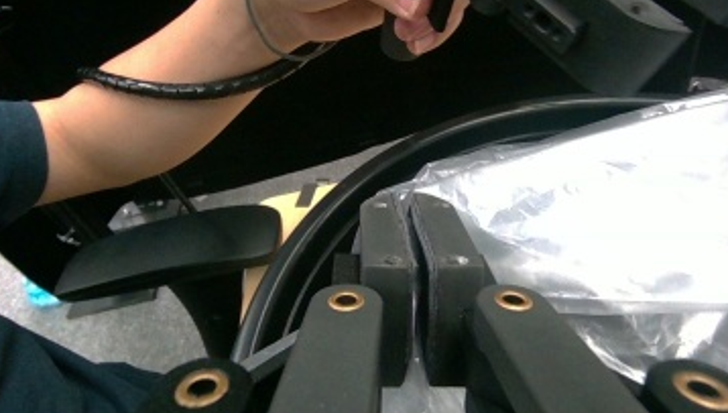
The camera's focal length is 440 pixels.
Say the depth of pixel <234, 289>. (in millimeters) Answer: 539 mm
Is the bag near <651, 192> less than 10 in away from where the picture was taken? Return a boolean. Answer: true
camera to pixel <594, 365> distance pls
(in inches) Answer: 2.2 in
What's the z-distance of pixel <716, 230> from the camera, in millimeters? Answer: 118 mm
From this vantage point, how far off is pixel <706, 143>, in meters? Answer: 0.129 m
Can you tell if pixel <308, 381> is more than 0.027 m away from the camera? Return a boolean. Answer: true
